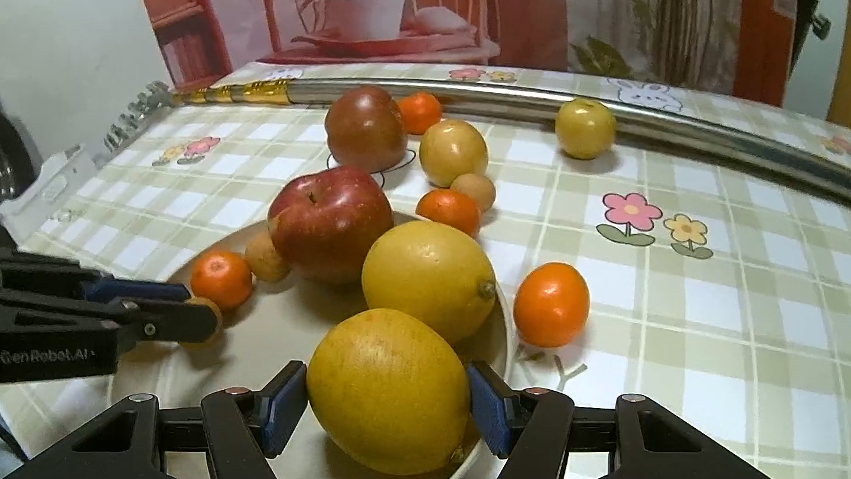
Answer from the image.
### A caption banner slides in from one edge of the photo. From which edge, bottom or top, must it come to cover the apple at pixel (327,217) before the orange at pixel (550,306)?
Top.

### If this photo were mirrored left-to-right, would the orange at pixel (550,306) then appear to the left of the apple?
Yes.

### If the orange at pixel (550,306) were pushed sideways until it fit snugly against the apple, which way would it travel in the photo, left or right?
Left.

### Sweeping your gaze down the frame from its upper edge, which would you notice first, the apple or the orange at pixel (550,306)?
The apple.

